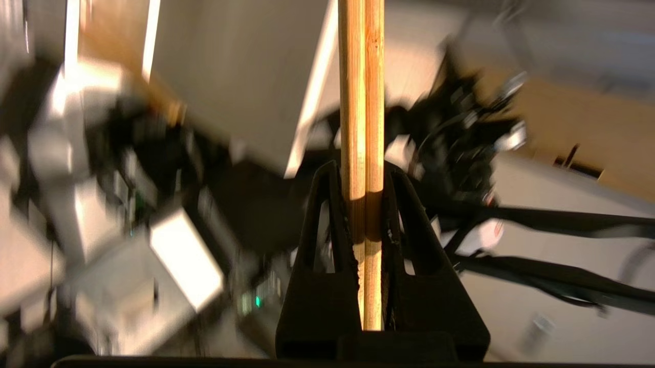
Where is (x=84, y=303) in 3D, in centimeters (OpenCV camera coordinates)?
(-30.5, 14.6, 41.8)

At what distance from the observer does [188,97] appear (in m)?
0.408

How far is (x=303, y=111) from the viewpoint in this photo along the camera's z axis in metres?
0.302

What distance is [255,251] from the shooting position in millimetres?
526

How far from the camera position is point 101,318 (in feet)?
1.396

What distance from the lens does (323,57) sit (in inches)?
11.43

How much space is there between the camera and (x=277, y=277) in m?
0.569

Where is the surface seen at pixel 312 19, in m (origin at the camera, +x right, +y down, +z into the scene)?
(-0.011, -0.144, 0.281)

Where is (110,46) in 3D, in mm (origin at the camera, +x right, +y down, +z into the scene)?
(-237, -158, 364)

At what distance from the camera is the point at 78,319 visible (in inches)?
16.29

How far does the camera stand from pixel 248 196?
0.506 m

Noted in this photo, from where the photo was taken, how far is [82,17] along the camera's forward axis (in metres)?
0.332
